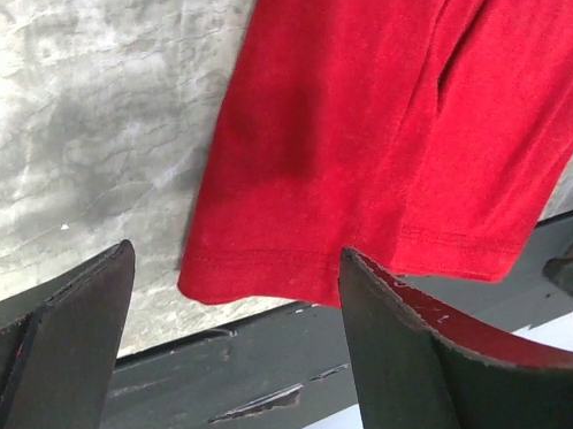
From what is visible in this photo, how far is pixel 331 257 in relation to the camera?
0.217 m

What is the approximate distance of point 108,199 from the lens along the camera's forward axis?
0.169m

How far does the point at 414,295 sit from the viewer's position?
10.3cm

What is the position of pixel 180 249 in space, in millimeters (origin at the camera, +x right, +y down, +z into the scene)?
(-47, 15, 198)

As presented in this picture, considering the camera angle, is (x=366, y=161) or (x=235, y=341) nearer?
(x=366, y=161)

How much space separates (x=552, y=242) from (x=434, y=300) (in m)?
0.312

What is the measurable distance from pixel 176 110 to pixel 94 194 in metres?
0.044

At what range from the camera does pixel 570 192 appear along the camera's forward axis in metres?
0.335

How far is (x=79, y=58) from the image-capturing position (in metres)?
0.138

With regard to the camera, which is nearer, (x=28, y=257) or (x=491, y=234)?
(x=28, y=257)

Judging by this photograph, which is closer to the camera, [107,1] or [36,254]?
[107,1]

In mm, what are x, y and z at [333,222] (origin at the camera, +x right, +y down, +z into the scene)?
(21, 4, 208)

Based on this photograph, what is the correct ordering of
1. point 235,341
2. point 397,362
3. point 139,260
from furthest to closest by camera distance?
point 235,341, point 139,260, point 397,362

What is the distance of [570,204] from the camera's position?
0.345 meters

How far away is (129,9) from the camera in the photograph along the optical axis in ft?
0.453

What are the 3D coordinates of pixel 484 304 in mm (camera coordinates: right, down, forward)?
(152, 69, 359)

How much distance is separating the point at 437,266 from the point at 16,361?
9.88 inches

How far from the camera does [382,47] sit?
0.178 m

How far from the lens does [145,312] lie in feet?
0.680

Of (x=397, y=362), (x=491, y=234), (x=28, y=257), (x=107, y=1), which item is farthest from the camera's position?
(x=491, y=234)

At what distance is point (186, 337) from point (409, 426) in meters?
0.164

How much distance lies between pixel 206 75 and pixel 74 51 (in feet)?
0.150
